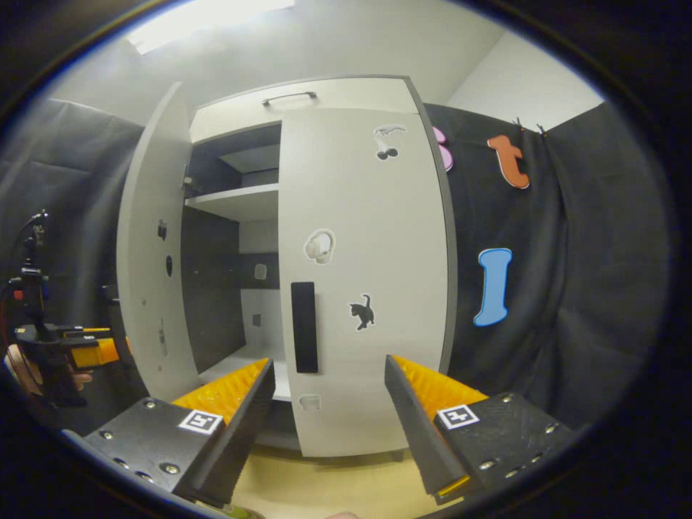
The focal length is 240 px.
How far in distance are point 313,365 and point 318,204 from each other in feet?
0.911

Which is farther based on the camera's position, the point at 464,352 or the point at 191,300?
the point at 464,352

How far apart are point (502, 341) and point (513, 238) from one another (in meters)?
0.457

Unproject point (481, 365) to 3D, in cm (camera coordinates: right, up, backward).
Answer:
(55.6, -47.1, -72.5)

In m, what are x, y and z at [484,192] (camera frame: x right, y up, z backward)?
(0.514, 0.278, -0.708)

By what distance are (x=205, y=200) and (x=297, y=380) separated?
1.424 feet

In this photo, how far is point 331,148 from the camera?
33.8 centimetres

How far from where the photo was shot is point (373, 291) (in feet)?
1.096

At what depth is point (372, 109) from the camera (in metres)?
0.343

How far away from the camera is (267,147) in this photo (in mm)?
492

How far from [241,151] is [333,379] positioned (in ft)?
2.021

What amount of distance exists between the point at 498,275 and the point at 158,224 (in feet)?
3.239

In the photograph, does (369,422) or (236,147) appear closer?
(369,422)

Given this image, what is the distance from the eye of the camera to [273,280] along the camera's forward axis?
68.2 centimetres

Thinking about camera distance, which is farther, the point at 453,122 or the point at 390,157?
the point at 453,122

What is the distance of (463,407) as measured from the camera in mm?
69

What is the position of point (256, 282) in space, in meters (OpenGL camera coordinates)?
(-0.278, -0.083, -0.678)

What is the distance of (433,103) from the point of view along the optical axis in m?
0.717

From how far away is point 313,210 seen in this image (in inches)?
13.20

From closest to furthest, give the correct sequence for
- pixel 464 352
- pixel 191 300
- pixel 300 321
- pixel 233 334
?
pixel 300 321
pixel 191 300
pixel 233 334
pixel 464 352

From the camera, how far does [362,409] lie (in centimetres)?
33.1

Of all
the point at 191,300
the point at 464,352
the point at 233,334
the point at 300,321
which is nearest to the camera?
the point at 300,321

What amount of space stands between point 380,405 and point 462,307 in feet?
1.736
